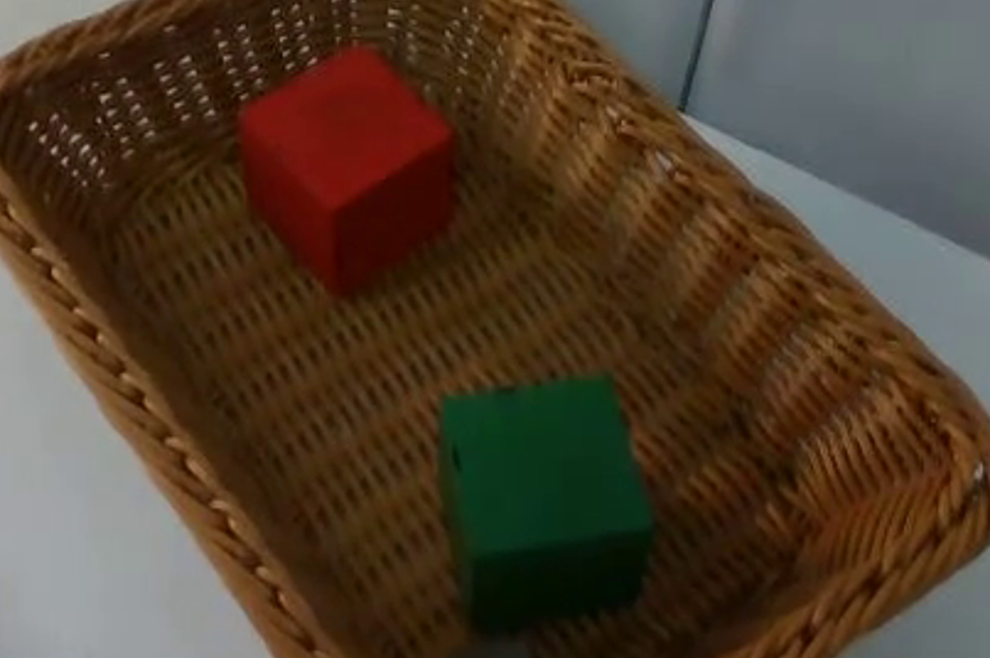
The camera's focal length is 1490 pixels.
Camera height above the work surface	417 millimetres.
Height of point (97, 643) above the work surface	0 millimetres.
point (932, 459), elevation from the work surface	57 millimetres.
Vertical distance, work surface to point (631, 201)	40 millimetres.
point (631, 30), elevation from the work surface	0 millimetres.
